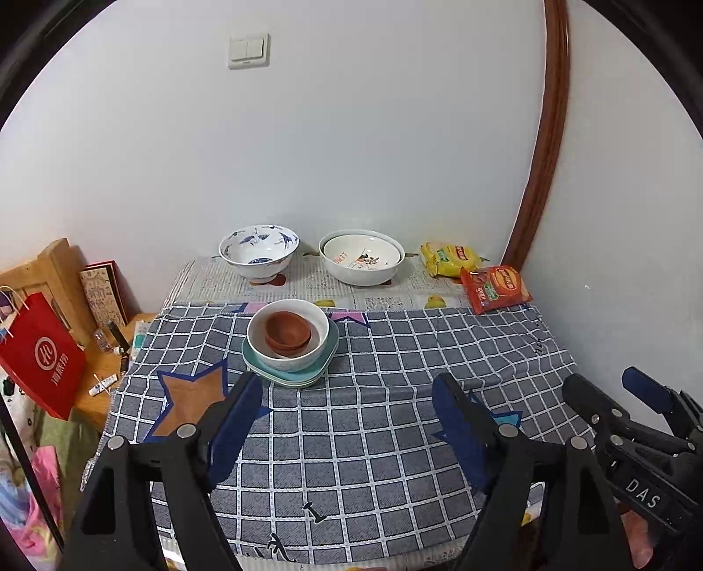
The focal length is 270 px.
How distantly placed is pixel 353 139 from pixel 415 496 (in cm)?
68.8

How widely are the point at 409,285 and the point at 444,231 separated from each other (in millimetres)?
235

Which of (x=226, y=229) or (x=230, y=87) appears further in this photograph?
(x=226, y=229)

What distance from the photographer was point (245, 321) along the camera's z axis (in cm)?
47.8

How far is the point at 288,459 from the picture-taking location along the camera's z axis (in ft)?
1.00

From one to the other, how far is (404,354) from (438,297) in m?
0.20

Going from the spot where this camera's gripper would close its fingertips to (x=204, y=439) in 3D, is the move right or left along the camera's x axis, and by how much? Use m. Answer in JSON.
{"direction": "left", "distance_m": 0.044}

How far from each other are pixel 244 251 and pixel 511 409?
26.03 inches

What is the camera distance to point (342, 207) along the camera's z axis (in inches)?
25.53

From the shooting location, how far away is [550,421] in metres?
0.35

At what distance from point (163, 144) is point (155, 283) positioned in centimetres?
41.7

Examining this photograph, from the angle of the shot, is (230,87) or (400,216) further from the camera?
(400,216)

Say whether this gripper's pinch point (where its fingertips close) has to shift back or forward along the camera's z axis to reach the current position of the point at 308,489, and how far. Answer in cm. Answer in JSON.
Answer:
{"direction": "forward", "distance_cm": 14.6}

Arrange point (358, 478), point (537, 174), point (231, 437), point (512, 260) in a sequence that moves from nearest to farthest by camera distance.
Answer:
point (231, 437) → point (358, 478) → point (537, 174) → point (512, 260)

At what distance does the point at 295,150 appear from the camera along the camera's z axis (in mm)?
540

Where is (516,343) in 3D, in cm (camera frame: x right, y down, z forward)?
(35.8, 8.0, 49.0)

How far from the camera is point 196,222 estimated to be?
60.0cm

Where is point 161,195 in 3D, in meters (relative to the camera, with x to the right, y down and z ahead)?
(-0.475, -0.284, 0.532)

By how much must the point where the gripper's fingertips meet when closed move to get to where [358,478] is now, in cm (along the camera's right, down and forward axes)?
(1.5, 18.6, 16.5)

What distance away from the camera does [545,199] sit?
611mm

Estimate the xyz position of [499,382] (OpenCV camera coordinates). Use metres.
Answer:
(0.272, 0.137, 0.413)

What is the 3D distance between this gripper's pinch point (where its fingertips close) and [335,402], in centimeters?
26.2

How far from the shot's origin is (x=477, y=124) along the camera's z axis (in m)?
0.53

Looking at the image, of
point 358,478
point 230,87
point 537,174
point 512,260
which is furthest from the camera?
point 512,260

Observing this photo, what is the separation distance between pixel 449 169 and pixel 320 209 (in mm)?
358

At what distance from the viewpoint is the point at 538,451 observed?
0.199 ft

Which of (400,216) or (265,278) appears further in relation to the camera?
(400,216)
